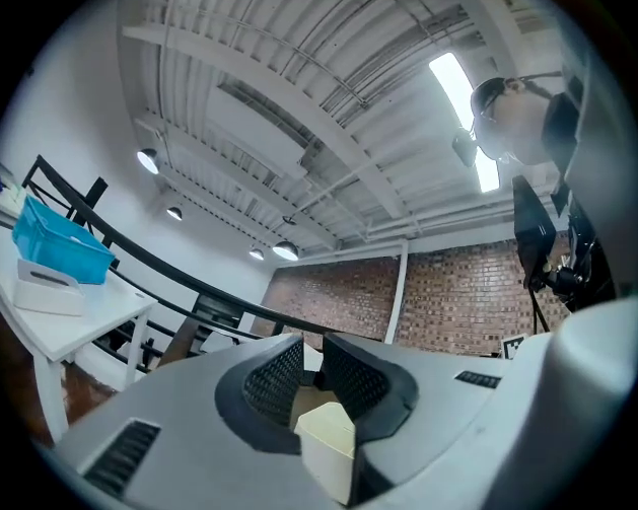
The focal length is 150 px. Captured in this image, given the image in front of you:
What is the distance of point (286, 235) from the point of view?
4.694 m

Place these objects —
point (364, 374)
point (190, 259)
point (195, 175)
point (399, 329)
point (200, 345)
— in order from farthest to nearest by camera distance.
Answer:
point (190, 259) → point (195, 175) → point (399, 329) → point (200, 345) → point (364, 374)

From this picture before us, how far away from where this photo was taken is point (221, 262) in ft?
15.513

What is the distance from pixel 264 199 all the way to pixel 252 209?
3.957 feet

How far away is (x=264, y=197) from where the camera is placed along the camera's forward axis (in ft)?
9.633

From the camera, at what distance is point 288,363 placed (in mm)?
84

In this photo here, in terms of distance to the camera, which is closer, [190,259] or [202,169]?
[202,169]

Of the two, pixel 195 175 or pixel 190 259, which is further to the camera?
pixel 190 259

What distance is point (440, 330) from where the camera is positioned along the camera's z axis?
1.517 m

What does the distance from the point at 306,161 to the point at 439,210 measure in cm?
205.7

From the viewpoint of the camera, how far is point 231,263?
4.923 metres

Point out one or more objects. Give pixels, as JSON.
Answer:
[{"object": "box", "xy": [327, 440]}]

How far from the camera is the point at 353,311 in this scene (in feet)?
8.987

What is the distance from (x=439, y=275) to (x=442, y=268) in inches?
4.58

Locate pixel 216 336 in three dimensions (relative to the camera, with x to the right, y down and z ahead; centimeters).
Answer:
(-48.7, 38.9, 60.4)

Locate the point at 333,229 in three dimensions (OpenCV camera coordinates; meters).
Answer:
(0.339, -0.606, 3.604)

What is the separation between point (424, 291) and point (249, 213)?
179.35 inches

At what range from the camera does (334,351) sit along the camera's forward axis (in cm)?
9.3
